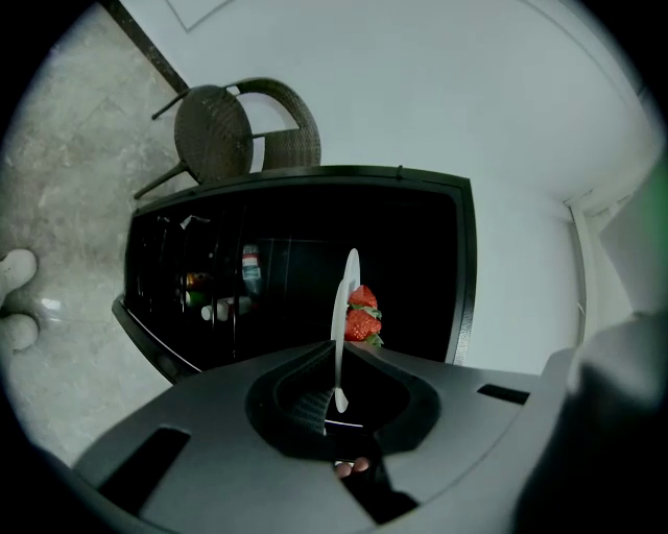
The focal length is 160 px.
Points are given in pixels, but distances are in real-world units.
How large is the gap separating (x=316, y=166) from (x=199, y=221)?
1.254 ft

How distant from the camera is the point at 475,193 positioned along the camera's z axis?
69.2cm

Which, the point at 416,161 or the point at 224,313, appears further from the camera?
the point at 416,161

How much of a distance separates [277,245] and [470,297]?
53.3cm

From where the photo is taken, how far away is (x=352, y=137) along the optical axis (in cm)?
68.1

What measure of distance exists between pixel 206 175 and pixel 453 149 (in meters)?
1.141

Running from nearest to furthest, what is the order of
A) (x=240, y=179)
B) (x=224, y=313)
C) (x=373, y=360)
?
(x=373, y=360) → (x=240, y=179) → (x=224, y=313)

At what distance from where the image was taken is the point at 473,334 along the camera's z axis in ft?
2.099

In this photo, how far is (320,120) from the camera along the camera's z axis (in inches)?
23.84

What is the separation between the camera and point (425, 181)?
19.7cm

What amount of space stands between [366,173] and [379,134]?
27.98 inches

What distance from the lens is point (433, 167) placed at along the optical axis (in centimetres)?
68.0

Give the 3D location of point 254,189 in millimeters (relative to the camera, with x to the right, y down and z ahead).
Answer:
(-146, -139, 249)

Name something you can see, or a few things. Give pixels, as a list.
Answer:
- strawberries [361, 314]

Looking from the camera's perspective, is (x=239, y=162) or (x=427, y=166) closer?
(x=239, y=162)

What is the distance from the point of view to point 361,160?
711 mm

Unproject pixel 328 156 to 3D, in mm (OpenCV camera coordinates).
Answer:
(-38, -569, 724)

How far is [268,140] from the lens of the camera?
60.3 cm
